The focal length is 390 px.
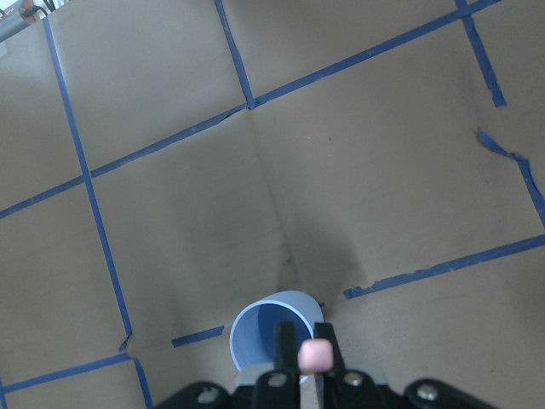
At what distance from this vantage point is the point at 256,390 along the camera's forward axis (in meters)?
0.109

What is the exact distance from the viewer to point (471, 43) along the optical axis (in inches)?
15.61

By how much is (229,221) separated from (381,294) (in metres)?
0.190

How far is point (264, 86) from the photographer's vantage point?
1.499 ft

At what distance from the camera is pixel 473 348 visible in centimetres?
39.2

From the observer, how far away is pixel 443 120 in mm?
403

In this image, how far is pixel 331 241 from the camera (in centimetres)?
43.3

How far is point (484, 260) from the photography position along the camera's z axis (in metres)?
0.390

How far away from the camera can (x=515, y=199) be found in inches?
15.10

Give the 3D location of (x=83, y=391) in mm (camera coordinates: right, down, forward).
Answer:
(-258, 253, 521)

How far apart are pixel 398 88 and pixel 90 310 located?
47.1cm

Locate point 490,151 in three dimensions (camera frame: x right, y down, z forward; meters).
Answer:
(0.211, -0.050, 0.390)

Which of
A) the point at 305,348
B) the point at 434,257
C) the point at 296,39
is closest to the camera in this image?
the point at 305,348

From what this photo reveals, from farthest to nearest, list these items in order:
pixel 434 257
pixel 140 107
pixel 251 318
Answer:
pixel 140 107, pixel 434 257, pixel 251 318

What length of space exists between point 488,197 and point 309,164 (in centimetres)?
18.4

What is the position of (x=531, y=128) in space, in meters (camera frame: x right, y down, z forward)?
(0.247, -0.071, 0.380)

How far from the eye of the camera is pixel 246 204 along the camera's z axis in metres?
0.461

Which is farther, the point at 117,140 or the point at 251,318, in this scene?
the point at 117,140

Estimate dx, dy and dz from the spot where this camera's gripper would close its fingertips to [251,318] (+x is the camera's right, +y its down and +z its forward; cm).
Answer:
(-3.6, 5.1, 21.7)

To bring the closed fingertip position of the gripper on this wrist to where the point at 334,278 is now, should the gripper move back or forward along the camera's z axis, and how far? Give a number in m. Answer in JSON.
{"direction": "forward", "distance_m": 0.272}

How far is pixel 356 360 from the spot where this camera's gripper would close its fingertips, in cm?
29.5

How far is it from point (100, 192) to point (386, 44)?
39.5cm

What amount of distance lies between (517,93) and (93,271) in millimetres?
536

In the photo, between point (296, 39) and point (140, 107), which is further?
point (140, 107)

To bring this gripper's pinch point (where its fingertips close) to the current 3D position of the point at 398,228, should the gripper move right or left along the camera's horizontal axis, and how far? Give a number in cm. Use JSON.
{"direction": "right", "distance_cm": 11.7}

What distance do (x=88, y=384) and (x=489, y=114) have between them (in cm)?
58.2

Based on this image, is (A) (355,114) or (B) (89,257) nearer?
(A) (355,114)
